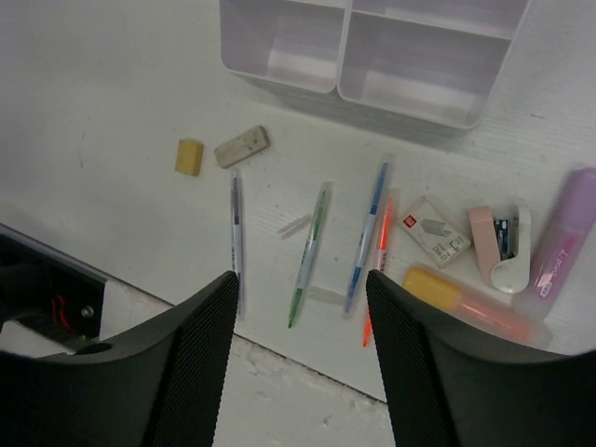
Q: Looking at this photo, what's the depth of the orange pen at (384, 235)? (Unit: metres) Digits only.
A: 0.313
Q: How long is the small boxed eraser at (423, 223) physically? (Unit: metres) Digits only.
A: 0.052
Q: Checking: how far is the small boxed eraser at (423, 223) from the white six-compartment organizer at (425, 60)? (Unit: metres) Digits only.
A: 0.123
Q: The white six-compartment organizer at (425, 60) — depth? (Unit: metres) Digits only.
A: 0.271
Q: Tell me if the small boxed eraser at (423, 223) is wider than 0.05m. Reply YES or NO.
A: NO
